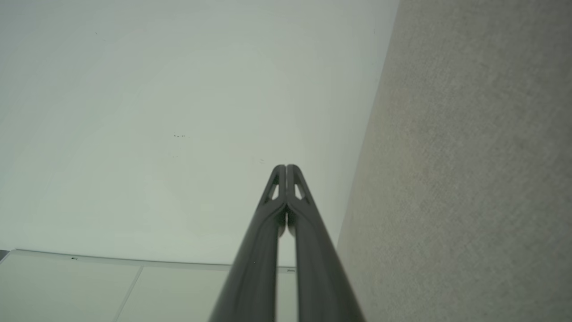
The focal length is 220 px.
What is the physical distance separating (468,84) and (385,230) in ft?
0.659

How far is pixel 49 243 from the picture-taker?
0.764 metres

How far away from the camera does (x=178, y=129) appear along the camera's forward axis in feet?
1.852

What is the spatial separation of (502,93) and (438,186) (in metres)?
0.087

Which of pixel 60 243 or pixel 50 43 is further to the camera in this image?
pixel 60 243

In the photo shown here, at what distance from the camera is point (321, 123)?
0.552 m

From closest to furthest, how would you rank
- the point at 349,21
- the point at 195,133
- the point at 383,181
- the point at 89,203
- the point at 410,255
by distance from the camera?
the point at 410,255, the point at 383,181, the point at 349,21, the point at 195,133, the point at 89,203

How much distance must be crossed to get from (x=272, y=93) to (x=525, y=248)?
0.486 meters

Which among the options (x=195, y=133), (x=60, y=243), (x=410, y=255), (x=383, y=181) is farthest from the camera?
(x=60, y=243)

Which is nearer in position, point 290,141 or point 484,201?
point 484,201

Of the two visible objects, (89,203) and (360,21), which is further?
(89,203)

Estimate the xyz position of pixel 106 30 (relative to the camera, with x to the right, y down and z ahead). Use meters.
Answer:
(-0.400, -0.287, 0.470)

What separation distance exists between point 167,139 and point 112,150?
16.5 centimetres

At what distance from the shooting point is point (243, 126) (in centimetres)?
56.1

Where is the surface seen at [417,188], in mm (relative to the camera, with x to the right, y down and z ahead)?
(135, 31, 220)

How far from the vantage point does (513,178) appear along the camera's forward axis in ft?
0.412

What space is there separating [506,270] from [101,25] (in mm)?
742

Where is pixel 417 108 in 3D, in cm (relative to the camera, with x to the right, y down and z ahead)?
(13.5, -5.2, 22.1)

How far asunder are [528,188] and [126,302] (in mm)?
987

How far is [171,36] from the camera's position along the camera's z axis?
47.7 centimetres

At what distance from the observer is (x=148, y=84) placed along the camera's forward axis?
51.5 centimetres

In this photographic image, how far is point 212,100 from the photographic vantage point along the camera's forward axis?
1.748 ft

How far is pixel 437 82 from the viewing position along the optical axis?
192mm
